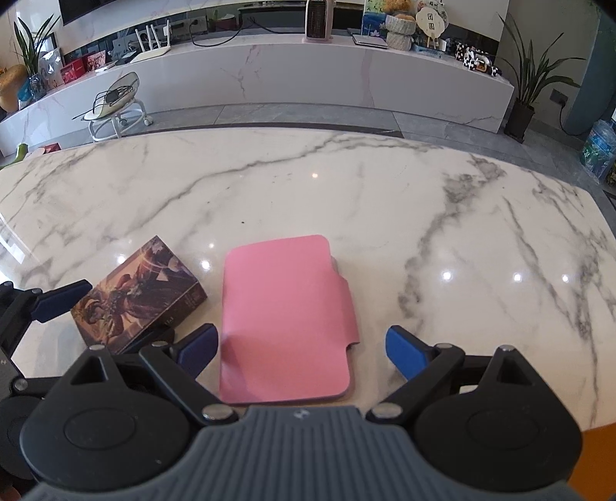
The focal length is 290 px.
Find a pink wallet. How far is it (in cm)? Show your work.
Location: (285, 320)
Edge pixels: (221, 322), (356, 316)
Apparent span = √((356 - 221)² + (322 - 316)²) = 135 px
Real span ≈ 7.8 cm
Depth = focal length × real span / apparent span = 290 × 7.8 / 135 = 16.8 cm
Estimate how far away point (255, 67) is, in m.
1.04
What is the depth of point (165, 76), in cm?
103.1
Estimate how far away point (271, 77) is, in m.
1.08
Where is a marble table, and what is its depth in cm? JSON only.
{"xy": [385, 199], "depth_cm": 24.5}
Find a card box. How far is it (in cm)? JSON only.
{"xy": [138, 296], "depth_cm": 15.9}
